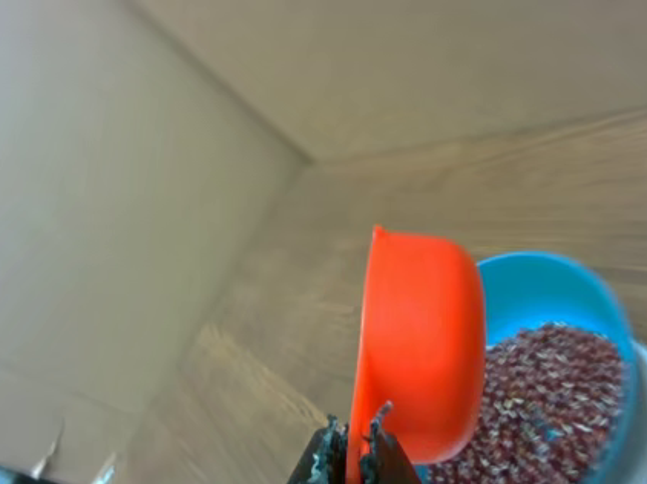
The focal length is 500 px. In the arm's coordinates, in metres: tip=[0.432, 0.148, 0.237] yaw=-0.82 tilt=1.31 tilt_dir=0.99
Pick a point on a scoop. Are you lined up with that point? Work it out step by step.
Scoop: pixel (422, 336)
Spot straight below the gripper: below the image
Error right in the image: about 0.010 m
Error up in the image: about 0.027 m
Image right, in the arm's axes = (cos(yaw), sin(yaw)) = (cos(-0.82), sin(-0.82)) = (0.682, -0.731)
Image up, in the arm's axes = (-sin(yaw), cos(yaw)) = (0.731, 0.682)
Move = error right * image right + error up * image up = 0.010 * (0.682, -0.731) + 0.027 * (0.731, 0.682) = (0.027, 0.011) m
Goal = tip + move = (0.432, 0.148) + (0.027, 0.011) = (0.459, 0.159) m
Length of the move = sqrt(0.027^2 + 0.011^2) = 0.029 m
Lined up (within 0.02 m)? 0.029 >= 0.02, so no
